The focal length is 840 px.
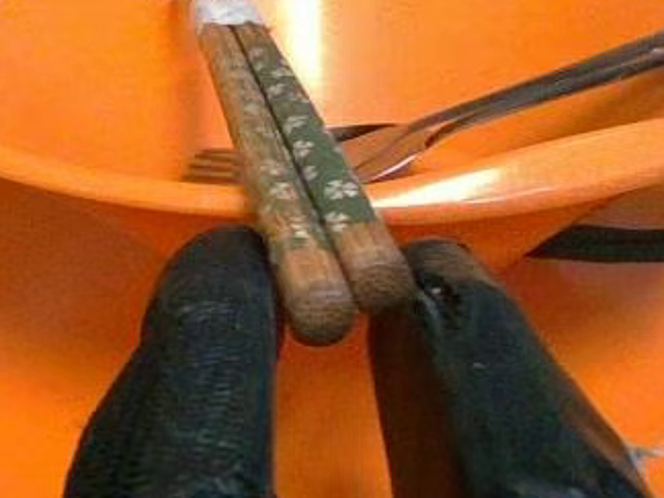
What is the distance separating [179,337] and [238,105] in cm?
6.8

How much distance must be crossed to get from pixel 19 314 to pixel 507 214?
0.112 m

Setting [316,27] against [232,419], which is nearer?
[232,419]

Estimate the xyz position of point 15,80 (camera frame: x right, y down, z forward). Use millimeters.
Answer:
(-75, -39, 188)

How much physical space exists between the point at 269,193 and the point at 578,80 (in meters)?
0.099

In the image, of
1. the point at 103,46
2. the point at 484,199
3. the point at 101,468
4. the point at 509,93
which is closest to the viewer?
the point at 101,468

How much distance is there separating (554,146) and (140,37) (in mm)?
157

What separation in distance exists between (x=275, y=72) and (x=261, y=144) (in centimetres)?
3.0

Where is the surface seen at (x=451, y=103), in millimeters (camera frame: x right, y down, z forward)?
(33, -41, 235)

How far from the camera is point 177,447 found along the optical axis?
6.1cm

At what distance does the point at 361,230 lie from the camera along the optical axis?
3.74 inches

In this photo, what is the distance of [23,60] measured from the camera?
0.196 meters

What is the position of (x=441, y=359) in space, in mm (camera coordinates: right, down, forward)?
(10, 10, 75)

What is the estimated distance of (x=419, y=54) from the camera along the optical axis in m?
0.241

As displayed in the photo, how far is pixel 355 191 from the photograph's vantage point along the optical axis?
0.336 feet

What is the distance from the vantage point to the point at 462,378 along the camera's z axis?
73mm

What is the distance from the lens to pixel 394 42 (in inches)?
9.60

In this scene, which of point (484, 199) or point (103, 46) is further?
point (103, 46)

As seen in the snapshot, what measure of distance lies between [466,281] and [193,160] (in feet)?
0.493

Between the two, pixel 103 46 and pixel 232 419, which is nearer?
pixel 232 419

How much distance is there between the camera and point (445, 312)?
0.082 meters

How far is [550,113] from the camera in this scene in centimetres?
21.0

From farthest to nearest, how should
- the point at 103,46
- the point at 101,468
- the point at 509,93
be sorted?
the point at 103,46 → the point at 509,93 → the point at 101,468
